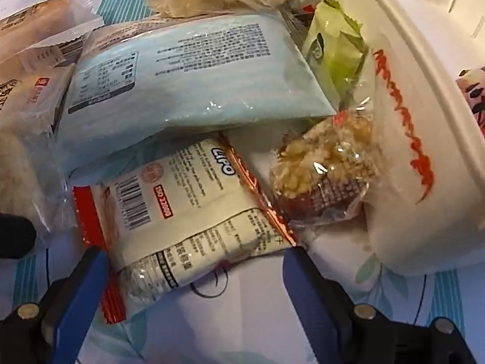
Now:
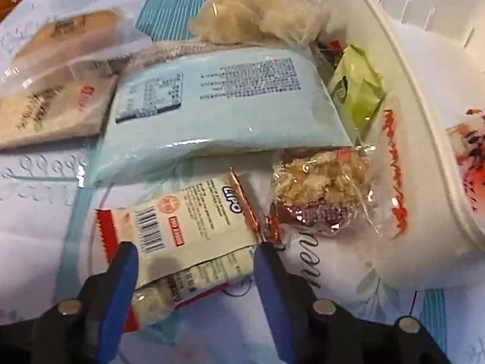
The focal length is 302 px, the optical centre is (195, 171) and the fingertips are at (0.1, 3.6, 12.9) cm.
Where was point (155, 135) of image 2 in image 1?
[109, 121]
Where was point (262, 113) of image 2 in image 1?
[226, 85]
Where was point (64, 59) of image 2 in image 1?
[13, 50]
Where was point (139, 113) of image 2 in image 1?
[91, 99]
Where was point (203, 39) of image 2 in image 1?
[162, 15]
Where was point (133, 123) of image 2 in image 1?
[86, 111]
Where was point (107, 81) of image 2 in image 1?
[62, 70]
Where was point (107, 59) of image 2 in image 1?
[56, 45]
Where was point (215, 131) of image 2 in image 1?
[173, 110]
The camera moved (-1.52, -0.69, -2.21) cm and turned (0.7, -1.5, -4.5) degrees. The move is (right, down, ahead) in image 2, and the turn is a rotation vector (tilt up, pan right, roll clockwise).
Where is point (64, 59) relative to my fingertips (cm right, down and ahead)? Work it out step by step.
Same point in image 1: (13, 50)
Lens distortion: too large to triangulate
Depth ≈ 17.5 cm
Right of the camera ≈ -8.6 cm
Down from the camera ≈ -7.3 cm
Offset = (right, down, depth) − fingertips = (-8.6, -7.3, 17.5) − (0.1, 3.6, 12.9) = (-8.7, -10.9, 4.6) cm
Between the fingers? no
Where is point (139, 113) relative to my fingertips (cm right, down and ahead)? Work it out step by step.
Same point in image 1: (91, 99)
Lens distortion: too large to triangulate
Depth ≈ 17.9 cm
Right of the camera = (x − centre x) × depth ÷ focal length = (139 − 195) × 17.9 ÷ 302 = -3.3 cm
Down from the camera = (y − centre y) × depth ÷ focal length = (113 − 171) × 17.9 ÷ 302 = -3.4 cm
Offset = (right, down, depth) − fingertips = (-3.3, -3.4, 17.9) − (0.1, 3.6, 12.9) = (-3.4, -7.0, 5.0) cm
Between the fingers? no
